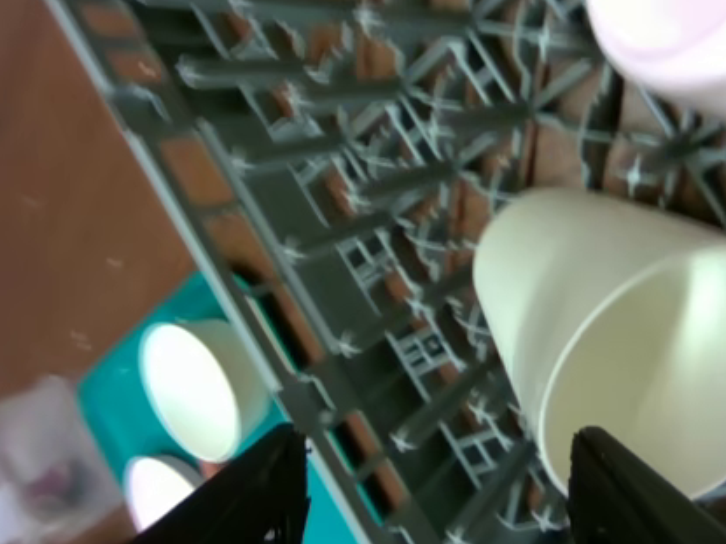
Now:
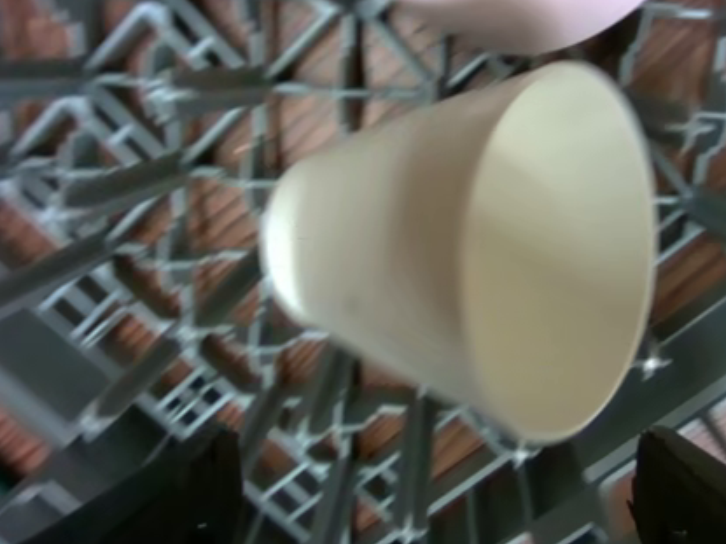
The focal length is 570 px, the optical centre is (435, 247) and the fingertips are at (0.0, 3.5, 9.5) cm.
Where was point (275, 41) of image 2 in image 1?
[546, 78]
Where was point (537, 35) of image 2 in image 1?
out of view
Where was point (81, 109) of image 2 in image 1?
[395, 114]
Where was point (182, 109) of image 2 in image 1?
[450, 139]
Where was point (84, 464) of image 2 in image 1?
[341, 371]
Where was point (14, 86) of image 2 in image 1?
[357, 99]
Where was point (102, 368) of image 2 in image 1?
[370, 306]
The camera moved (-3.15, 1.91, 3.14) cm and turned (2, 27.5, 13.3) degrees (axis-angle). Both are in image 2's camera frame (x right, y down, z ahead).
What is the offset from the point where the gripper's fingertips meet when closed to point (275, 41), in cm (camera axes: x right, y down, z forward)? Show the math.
In image 1: (546, 78)
Lens distortion: small
Without the rotation = (546, 78) rotated by (-2, -27.5, -13.3) degrees = (227, 105)
Disparity in y = 105 − 41 = 64 px
Pixels from centre = 105 − 247 = -142 px
Depth = (focal length × move down − pixels from centre × move ahead) ÷ disparity = (570 × 1.91 − (-142) × 3.14) ÷ 64 = (1088.7 − (-445.88)) ÷ 64 = 1534.58 ÷ 64 = 24.0 cm
Right of the camera = (x − centre x) × depth ÷ focal length = (275 − 435) × 24.0 ÷ 570 = -6.7 cm
Down from the camera = (y − centre y) × depth ÷ focal length = (41 − 247) × 24.0 ÷ 570 = -8.7 cm
From the fingertips = (right, down, depth) − fingertips = (-6.7, -8.7, 24.0) − (0.0, 3.5, 9.5) = (-6.7, -12.2, 14.5) cm
Between the fingers? no
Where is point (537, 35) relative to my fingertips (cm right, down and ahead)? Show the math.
In image 1: out of view, so can't triangulate
Depth by eye ≈ 17.4 cm
Right of the camera = (x − centre x) × depth ÷ focal length = (537 − 435) × 17.4 ÷ 570 = 3.1 cm
Down from the camera = (y − centre y) × depth ÷ focal length = (35 − 247) × 17.4 ÷ 570 = -6.5 cm
From the fingertips = (right, down, depth) − fingertips = (3.1, -6.5, 17.4) − (0.0, 3.5, 9.5) = (3.1, -10.0, 7.9) cm
Between the fingers? no
